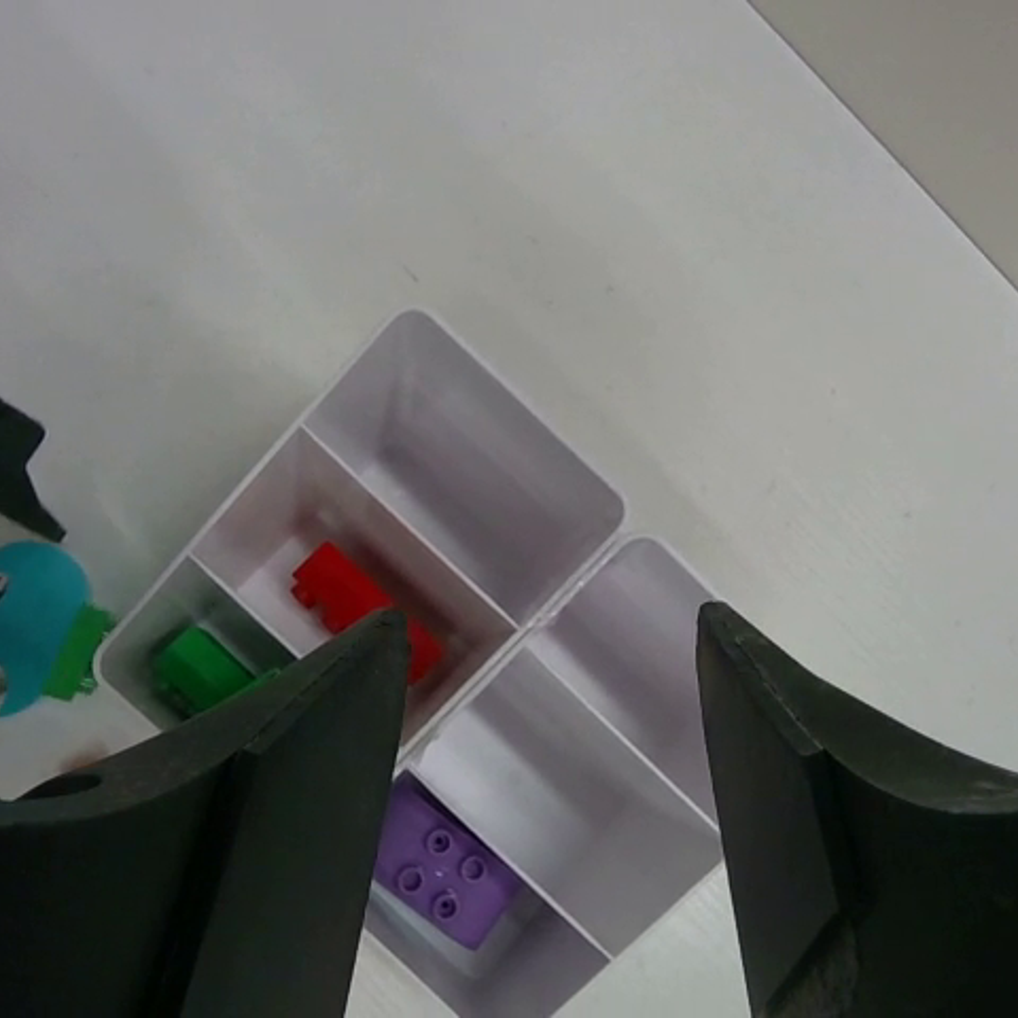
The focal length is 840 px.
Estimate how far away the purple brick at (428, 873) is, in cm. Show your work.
Real size ≈ 3.3 cm
Opposite edges: (402, 902), (467, 832)
Size in the image = √((467 − 402)² + (902 − 832)²) = 96 px
Depth = focal length × real size ÷ size in the image = 840 × 3.3 ÷ 96 = 28.9 cm
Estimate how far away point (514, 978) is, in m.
0.313
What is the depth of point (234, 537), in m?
0.292
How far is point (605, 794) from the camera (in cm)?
36.2
